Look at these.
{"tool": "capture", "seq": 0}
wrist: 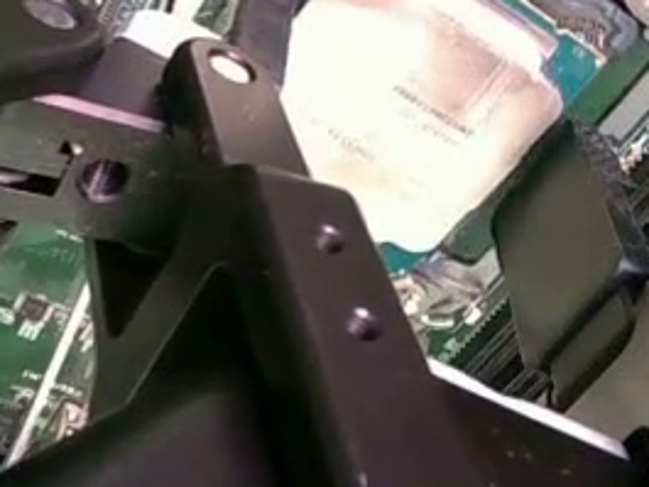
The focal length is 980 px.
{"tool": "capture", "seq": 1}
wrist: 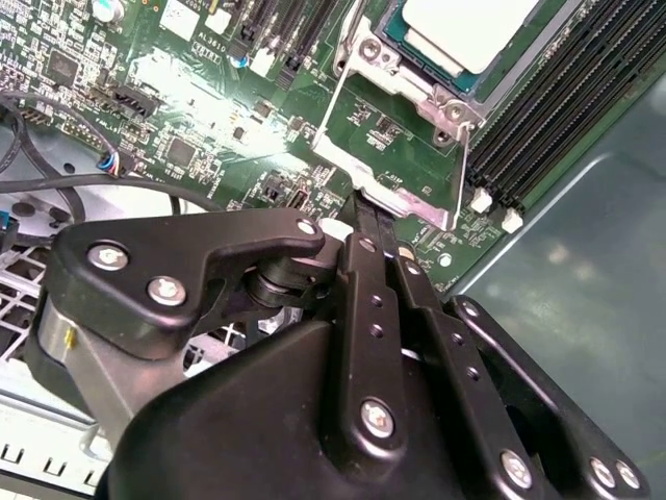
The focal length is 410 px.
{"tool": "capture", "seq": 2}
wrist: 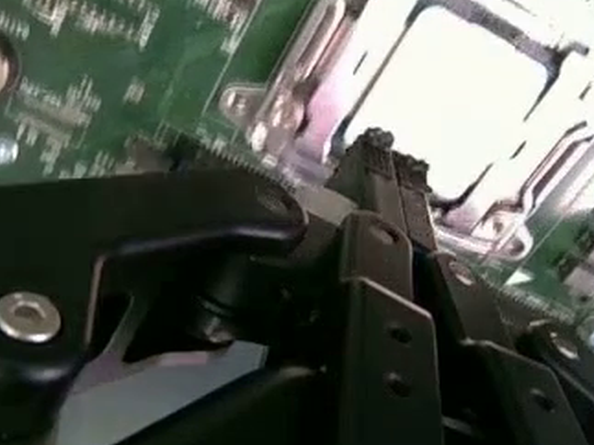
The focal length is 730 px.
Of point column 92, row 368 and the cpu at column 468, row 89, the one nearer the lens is point column 92, row 368.
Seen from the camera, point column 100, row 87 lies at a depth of 200 millimetres.
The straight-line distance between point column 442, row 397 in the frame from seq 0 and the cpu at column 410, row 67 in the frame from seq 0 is 74 millimetres.
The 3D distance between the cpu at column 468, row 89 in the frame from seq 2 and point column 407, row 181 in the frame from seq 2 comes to 51 millimetres.
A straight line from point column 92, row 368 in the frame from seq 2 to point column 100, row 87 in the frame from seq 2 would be 124 millimetres long.
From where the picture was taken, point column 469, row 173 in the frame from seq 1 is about 193 millimetres away.
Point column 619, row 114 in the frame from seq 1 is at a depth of 185 millimetres.
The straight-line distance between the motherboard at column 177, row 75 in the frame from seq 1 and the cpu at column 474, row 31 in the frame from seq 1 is 125 millimetres.
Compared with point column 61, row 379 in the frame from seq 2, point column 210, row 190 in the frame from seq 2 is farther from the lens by 38 millimetres.
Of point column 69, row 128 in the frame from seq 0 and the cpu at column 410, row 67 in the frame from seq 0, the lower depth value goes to point column 69, row 128 in the frame from seq 0.
